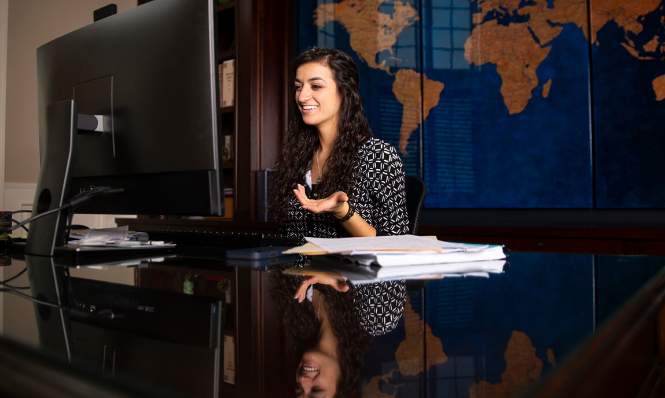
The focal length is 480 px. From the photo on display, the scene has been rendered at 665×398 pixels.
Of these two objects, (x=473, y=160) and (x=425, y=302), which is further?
(x=473, y=160)

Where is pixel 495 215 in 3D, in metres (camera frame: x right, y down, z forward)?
(0.91, 0.09, 2.66)

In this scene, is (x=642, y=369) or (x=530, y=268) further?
(x=530, y=268)

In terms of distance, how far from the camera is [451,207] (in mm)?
2738

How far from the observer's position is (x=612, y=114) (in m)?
2.34

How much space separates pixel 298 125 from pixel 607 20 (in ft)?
5.34

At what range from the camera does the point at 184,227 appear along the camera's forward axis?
3237 mm

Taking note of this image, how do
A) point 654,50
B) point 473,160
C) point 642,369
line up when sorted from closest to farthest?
1. point 642,369
2. point 654,50
3. point 473,160

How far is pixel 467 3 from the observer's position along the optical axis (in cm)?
269

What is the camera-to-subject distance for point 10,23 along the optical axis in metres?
3.44

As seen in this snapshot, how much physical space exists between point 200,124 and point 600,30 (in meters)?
2.24

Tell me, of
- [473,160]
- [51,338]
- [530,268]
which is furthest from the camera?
[473,160]

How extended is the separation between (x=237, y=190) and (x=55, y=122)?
2160mm

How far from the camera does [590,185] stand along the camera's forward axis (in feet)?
7.87

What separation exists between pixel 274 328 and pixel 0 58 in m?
3.84

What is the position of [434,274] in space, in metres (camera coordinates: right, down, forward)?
(0.17, 0.12, 0.79)

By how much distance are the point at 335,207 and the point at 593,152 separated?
1.72 m

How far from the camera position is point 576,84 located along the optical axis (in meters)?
2.42

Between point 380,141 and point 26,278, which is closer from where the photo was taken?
point 26,278

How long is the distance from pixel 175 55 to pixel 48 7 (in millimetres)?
3443

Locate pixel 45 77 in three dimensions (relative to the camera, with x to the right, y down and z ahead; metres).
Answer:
(-0.75, -0.32, 1.24)

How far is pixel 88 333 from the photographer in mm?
423

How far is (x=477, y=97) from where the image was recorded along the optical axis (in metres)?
2.66
